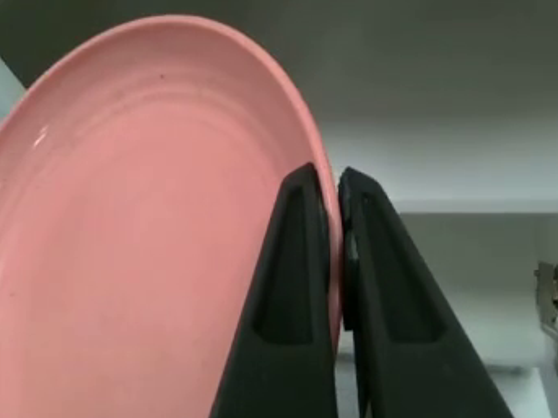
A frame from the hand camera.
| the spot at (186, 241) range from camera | 153 mm |
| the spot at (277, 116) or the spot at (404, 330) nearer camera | The spot at (404, 330) |
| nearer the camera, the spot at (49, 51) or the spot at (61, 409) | The spot at (61, 409) |
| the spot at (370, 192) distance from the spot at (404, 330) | 34 mm |
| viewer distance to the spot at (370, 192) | 108 mm |
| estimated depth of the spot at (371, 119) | 418 mm |
